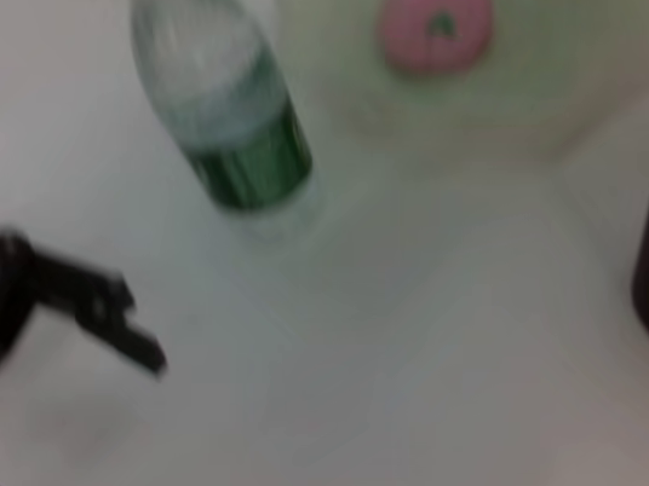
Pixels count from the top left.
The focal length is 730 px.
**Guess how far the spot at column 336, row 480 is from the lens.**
That's 0.304 m.

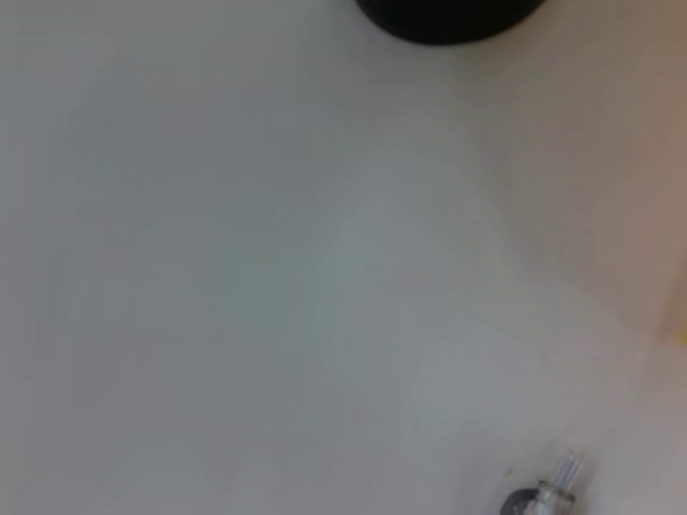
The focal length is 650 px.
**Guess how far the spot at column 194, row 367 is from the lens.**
That's 0.224 m.

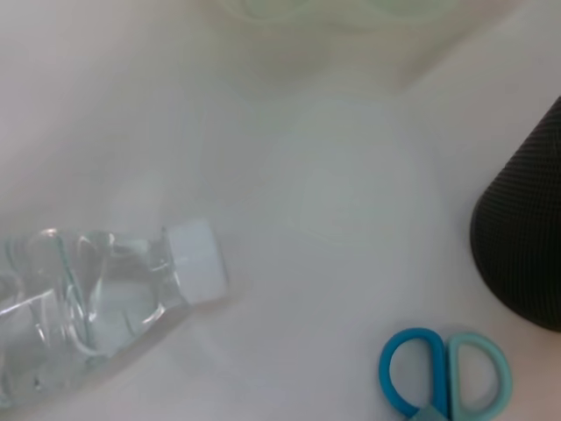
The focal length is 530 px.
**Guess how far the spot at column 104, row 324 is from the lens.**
That's 0.223 m.

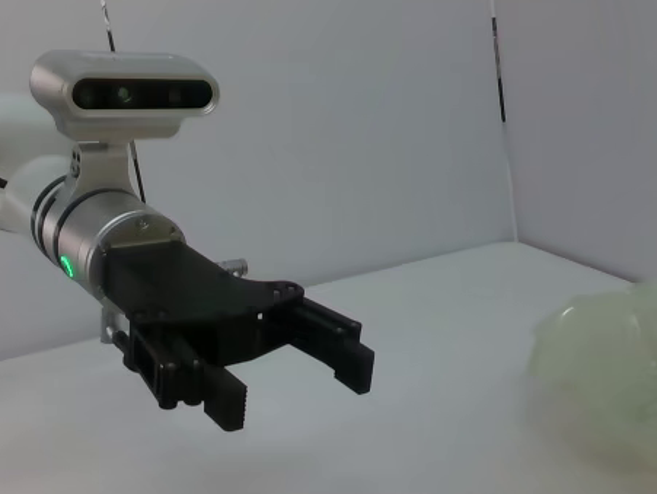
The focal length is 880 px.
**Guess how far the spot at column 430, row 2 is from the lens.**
That's 0.879 m.

